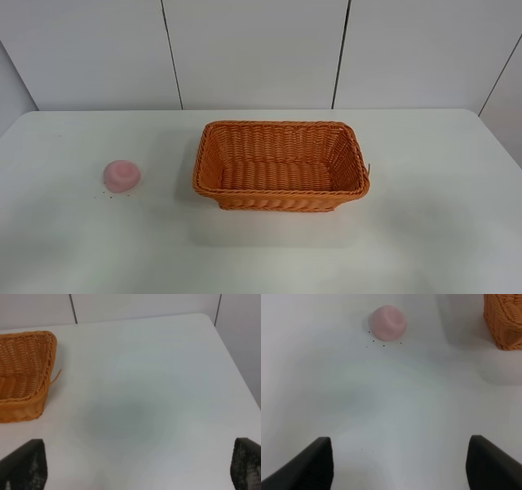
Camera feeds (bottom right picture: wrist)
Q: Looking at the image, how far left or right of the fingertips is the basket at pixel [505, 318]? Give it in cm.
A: 19.2 centimetres right
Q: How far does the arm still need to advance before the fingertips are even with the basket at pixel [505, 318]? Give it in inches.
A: 10.4 inches
